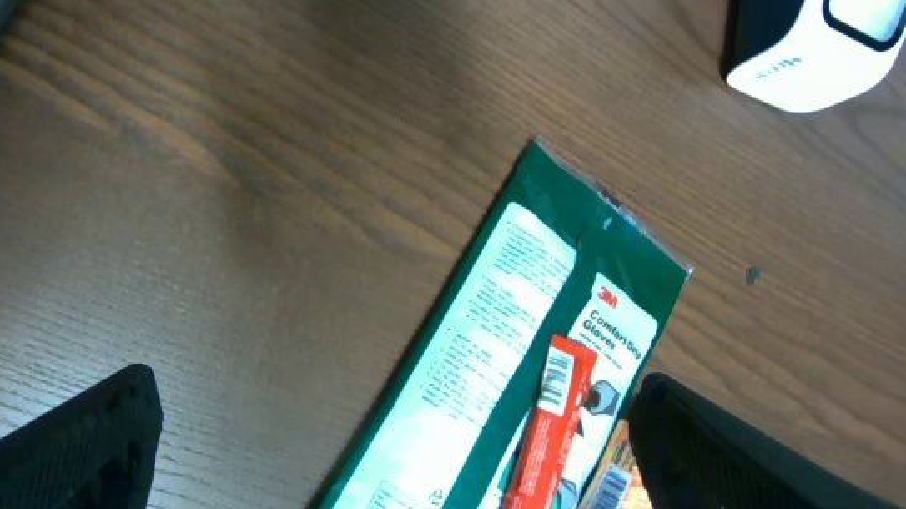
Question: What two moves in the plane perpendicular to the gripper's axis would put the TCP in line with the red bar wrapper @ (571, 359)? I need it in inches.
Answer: Right by 3.8 inches, down by 5.3 inches

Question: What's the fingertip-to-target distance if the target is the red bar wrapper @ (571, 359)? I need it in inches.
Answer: 9.2 inches

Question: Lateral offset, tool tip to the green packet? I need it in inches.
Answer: Right by 3.8 inches

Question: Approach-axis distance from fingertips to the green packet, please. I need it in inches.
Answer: 7.7 inches

